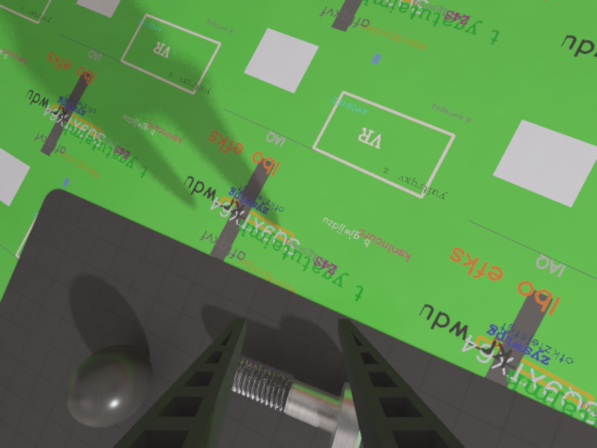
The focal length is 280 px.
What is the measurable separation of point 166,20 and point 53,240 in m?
0.178

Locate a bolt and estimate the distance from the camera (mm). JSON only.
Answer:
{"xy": [302, 402], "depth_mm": 134}

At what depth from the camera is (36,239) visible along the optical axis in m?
0.203

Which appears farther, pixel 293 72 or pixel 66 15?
pixel 66 15

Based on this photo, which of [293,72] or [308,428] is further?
[293,72]

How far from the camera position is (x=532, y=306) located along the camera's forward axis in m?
0.140

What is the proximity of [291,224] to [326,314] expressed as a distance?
55mm

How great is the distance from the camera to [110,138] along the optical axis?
20.1 centimetres

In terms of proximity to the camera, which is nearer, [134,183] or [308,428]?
[308,428]

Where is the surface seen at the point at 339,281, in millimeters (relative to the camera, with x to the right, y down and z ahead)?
(23, 32, 159)

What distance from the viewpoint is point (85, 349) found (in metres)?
0.185

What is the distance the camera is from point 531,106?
0.150m

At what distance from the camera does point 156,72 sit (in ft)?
0.655

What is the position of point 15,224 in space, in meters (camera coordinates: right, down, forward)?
(-0.211, 0.000, 0.209)

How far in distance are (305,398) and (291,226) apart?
8.9 centimetres

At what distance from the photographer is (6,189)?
21.5cm

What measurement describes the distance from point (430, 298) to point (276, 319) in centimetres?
8.5

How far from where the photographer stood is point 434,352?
5.74 inches
